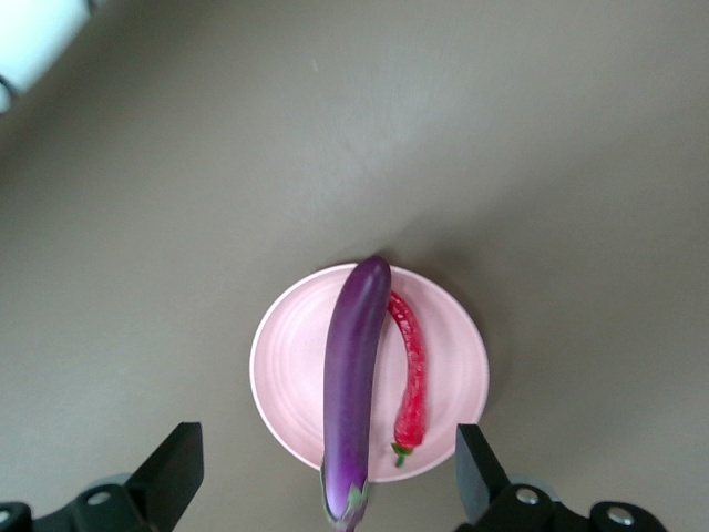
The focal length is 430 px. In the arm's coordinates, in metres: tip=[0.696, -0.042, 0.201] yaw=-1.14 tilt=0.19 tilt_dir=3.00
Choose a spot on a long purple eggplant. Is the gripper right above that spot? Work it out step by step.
Long purple eggplant: pixel (360, 307)
Spot straight below the gripper: (364, 308)
Gap right in the picture ≈ -0.003 m
Gap up in the picture ≈ 0.001 m
Picture right, in the arm's axes = (cos(yaw), sin(yaw)) = (cos(-1.14), sin(-1.14)) = (0.418, -0.909)
Picture up, in the arm's axes = (-sin(yaw), cos(yaw)) = (0.909, 0.418)
Move = gap right × picture right + gap up × picture up = -0.003 × (0.418, -0.909) + 0.001 × (0.909, 0.418) = (0.000, 0.003) m
Goal = tip + move = (0.696, -0.042) + (0.000, 0.003) = (0.696, -0.039) m
Length of the move = √(0.000² + 0.003²) = 0.003 m
Lined up (within 0.02 m)? 0.003 < 0.02, so yes
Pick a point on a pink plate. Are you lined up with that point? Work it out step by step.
Pink plate: pixel (289, 343)
Spot straight below the gripper: (364, 308)
Gap right in the picture ≈ -0.071 m
Gap up in the picture ≈ -0.051 m
Picture right, in the arm's axes = (cos(yaw), sin(yaw)) = (cos(-1.14), sin(-1.14)) = (0.418, -0.909)
Picture up, in the arm's axes = (-sin(yaw), cos(yaw)) = (0.909, 0.418)
Move = gap right × picture right + gap up × picture up = -0.071 × (0.418, -0.909) + (-0.051) × (0.909, 0.418) = (-0.076, 0.043) m
Goal = tip + move = (0.696, -0.042) + (-0.076, 0.043) = (0.620, 0.001) m
Length of the move = √((-0.076)² + 0.043²) = 0.087 m
Lined up (within 0.02 m)? 0.087 ≥ 0.02, so no
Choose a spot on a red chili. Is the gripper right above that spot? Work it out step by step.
Red chili: pixel (410, 429)
Spot straight below the gripper: (364, 308)
Gap right in the picture ≈ 0.035 m
Gap up in the picture ≈ -0.120 m
Picture right, in the arm's axes = (cos(yaw), sin(yaw)) = (cos(-1.14), sin(-1.14)) = (0.418, -0.909)
Picture up, in the arm's axes = (-sin(yaw), cos(yaw)) = (0.909, 0.418)
Move = gap right × picture right + gap up × picture up = 0.035 × (0.418, -0.909) + (-0.120) × (0.909, 0.418) = (-0.094, -0.082) m
Goal = tip + move = (0.696, -0.042) + (-0.094, -0.082) = (0.602, -0.124) m
Length of the move = √((-0.094)² + (-0.082)²) = 0.125 m
Lined up (within 0.02 m)? 0.125 ≥ 0.02, so no
